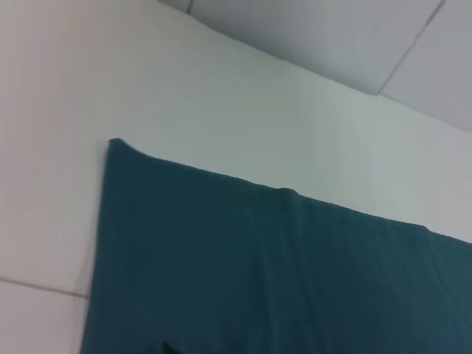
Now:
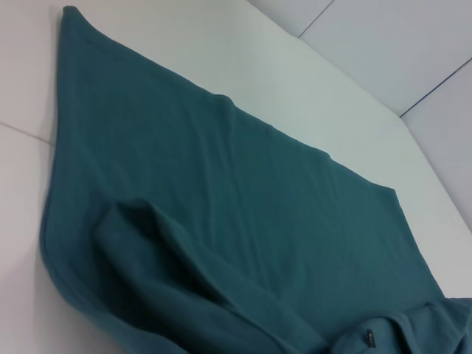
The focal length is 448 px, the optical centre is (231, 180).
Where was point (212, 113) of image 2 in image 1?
[273, 213]
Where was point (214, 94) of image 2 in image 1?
[275, 188]
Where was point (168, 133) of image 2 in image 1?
[220, 251]
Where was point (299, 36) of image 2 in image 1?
[378, 92]
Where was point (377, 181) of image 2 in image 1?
out of view
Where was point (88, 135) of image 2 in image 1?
[128, 276]
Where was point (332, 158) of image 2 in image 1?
[430, 230]
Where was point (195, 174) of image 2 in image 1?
[253, 294]
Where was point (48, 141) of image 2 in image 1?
[84, 296]
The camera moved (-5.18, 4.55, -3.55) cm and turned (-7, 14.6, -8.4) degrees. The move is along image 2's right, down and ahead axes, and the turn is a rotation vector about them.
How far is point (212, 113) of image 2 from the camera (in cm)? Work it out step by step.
Match in image 1: (273, 213)
Lens distortion: small
Without the rotation = (273, 213) rotated by (7, -14.6, 8.4) degrees = (157, 156)
Shift in x = 157 - 212 = -55 px
Pixels from centre = 157 - 231 = -74 px
Depth = (focal length * move right - pixels from centre * move ahead) / shift = (448 * (-5.18) - (-74) * (-3.55)) / (-55) = (-2320.64 - 262.7) / (-55) = -2583.34 / (-55) = 47.0 cm
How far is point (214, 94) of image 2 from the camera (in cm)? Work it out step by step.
Match in image 1: (275, 188)
Lens distortion: small
Without the rotation = (275, 188) rotated by (7, -14.6, 8.4) degrees = (163, 131)
Shift in x = 163 - 214 = -51 px
Pixels from centre = 163 - 231 = -68 px
Depth = (focal length * move right - pixels from centre * move ahead) / shift = (448 * (-5.18) - (-68) * (-3.55)) / (-51) = (-2320.64 - 241.4) / (-51) = -2562.04 / (-51) = 50.2 cm
